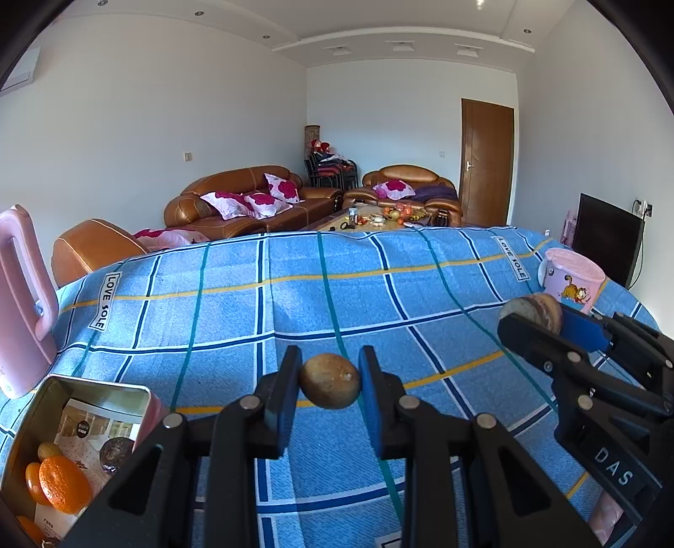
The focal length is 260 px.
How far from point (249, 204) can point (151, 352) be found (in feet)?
7.505

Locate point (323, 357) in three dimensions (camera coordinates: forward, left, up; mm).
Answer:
(109, 3, -30)

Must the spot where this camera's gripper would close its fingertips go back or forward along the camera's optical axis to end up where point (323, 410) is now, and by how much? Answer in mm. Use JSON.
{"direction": "forward", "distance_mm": 46}

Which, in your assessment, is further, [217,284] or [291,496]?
[217,284]

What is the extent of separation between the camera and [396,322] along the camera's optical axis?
267 mm

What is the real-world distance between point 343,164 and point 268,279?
382.1 cm

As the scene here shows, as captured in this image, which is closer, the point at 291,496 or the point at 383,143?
the point at 291,496

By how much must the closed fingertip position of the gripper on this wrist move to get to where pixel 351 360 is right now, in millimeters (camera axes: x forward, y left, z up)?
(95, -20, -30)

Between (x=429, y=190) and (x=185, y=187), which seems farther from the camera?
(x=429, y=190)

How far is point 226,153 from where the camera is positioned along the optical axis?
2.527 m

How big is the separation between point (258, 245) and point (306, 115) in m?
4.479

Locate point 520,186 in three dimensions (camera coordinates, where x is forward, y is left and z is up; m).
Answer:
(2.947, -2.945, 1.582)

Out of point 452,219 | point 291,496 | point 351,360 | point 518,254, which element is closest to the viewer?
point 291,496

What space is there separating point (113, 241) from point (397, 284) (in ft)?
3.592

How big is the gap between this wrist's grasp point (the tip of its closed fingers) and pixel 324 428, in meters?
0.072

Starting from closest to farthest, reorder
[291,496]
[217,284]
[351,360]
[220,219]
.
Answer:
[291,496] → [351,360] → [217,284] → [220,219]

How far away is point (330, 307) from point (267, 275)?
0.088 metres

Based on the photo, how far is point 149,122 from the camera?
1.536m

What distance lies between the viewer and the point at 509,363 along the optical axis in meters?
0.197

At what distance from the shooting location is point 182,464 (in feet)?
0.169

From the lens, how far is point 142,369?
0.201 metres

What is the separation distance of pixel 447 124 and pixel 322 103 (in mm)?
2106

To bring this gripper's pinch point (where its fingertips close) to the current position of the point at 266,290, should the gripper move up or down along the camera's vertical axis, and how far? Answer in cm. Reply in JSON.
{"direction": "up", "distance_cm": 3.3}

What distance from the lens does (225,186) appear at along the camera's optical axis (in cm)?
234.2

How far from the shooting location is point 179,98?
5.615 ft

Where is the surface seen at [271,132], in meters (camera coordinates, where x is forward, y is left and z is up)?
(3.105, 0.824, 2.205)

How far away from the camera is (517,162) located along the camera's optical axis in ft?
9.438
